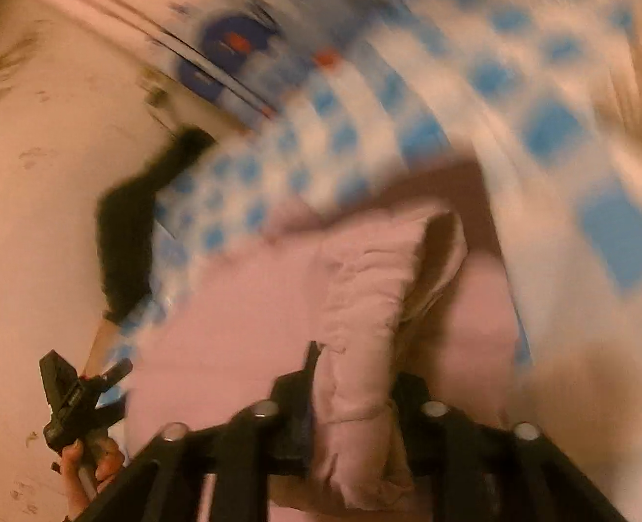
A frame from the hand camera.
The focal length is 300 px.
(1) Tell me the distance between the camera and the point at [561, 307]. Roughly is fine.
Solution: About 11cm.
(2) I'd like to know how much farther the point at [99, 255] is than the point at [517, 184] from where the camera is. Roughly is fine.
Solution: About 63cm.
(3) What's the depth of the point at [522, 63] in this frame? Roughly is fine.
Solution: About 21cm.
(4) Would you say the point at [297, 62] is behind the point at [455, 112], depth-wise, from the camera's view? Write 1 for yes and 0 for no.
Solution: 1
(5) distance camera the point at [107, 240]
Roughly is fine.
Solution: About 77cm.
